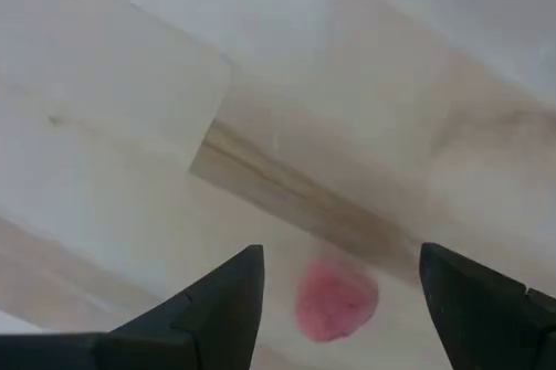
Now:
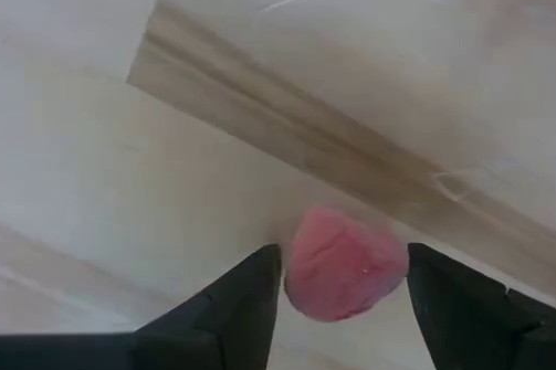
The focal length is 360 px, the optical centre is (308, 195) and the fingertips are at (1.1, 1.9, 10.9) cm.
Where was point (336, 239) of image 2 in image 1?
[329, 281]
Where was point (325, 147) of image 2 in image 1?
[324, 216]
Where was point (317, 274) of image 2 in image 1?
[313, 306]
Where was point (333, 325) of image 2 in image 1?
[323, 345]
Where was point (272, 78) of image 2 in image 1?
[288, 170]
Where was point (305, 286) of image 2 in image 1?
[305, 315]
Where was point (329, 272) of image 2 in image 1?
[322, 305]
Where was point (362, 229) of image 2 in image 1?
[349, 274]
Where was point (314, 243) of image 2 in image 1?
[312, 283]
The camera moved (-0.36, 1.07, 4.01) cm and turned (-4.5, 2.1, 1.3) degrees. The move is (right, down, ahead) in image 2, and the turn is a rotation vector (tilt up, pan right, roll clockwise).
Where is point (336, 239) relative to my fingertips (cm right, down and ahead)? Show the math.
Match in image 1: (329, 281)
Lens distortion: small
Corrected for the turn = (329, 281) rotated by (4.5, -2.1, -1.3) degrees = (317, 251)
Disparity in x = 317 - 336 = -19 px
Pixels from centre = 317 - 308 = 9 px
Depth = (focal length * move right - pixels from centre * move ahead) / disparity = (360 * (-0.36) - 9 * 4.01) / (-19) = (-129.6 - 36.09) / (-19) = -165.69 / (-19) = 8.7 cm
Right of the camera = (x - centre x) * depth / focal length = (336 - 308) * 8.7 / 360 = 0.7 cm
Down from the camera = (y - centre y) * depth / focal length = (239 - 195) * 8.7 / 360 = 1.1 cm
From the fingertips = (right, down, depth) - fingertips = (0.7, 1.1, 8.7) - (1.1, 1.9, 10.9) = (-0.4, -0.8, -2.2) cm
Would the fingertips close on that exact spot? maybe
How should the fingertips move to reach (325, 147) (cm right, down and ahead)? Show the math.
Match in image 1: (324, 216)
Lens distortion: small
Corrected for the turn = (324, 216) rotated by (4.5, -2.1, -1.3) degrees = (311, 187)
Disparity in y = 187 - 147 = 40 px
Pixels from centre = 187 - 195 = -8 px
Depth = (focal length * move down - pixels from centre * move ahead) / disparity = (360 * 1.07 - (-8) * 4.01) / 40 = (385.2 - (-32.08)) / 40 = 417.28 / 40 = 10.4 cm
Right of the camera = (x - centre x) * depth / focal length = (325 - 308) * 10.4 / 360 = 0.5 cm
Down from the camera = (y - centre y) * depth / focal length = (147 - 195) * 10.4 / 360 = -1.4 cm
From the fingertips = (right, down, depth) - fingertips = (0.5, -1.4, 10.4) - (1.1, 1.9, 10.9) = (-0.6, -3.3, -0.5) cm
Would the fingertips close on that exact spot? no
